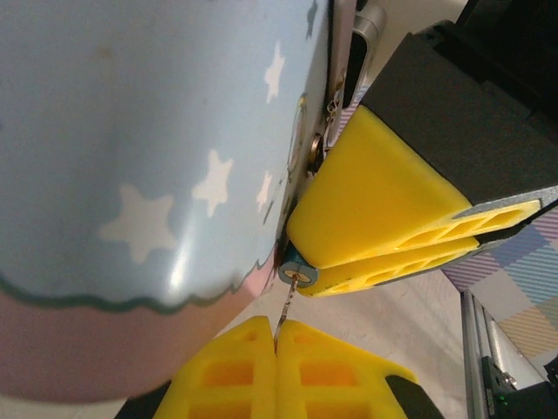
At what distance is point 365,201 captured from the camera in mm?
80

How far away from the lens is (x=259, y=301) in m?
0.246

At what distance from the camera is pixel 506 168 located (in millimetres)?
78

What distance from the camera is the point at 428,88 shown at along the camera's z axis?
0.088 metres

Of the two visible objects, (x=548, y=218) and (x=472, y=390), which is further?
(x=548, y=218)

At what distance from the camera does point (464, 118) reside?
84 millimetres

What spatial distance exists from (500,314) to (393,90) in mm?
755

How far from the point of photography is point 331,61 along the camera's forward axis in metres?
0.079

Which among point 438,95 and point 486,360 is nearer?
point 438,95

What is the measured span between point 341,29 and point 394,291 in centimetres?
40.3

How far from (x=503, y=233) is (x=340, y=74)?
7.0 centimetres

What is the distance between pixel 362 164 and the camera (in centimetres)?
8.1

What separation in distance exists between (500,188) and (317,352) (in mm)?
54

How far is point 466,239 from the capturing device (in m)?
0.102

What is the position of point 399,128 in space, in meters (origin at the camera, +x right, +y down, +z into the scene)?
(0.030, -0.019, 0.081)

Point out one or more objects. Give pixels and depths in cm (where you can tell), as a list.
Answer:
- thin metal key (287, 306)
- tiny padlock (299, 273): 9.2 cm

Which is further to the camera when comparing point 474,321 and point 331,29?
point 474,321

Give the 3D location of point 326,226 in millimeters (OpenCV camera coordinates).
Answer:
(13, 4, 83)
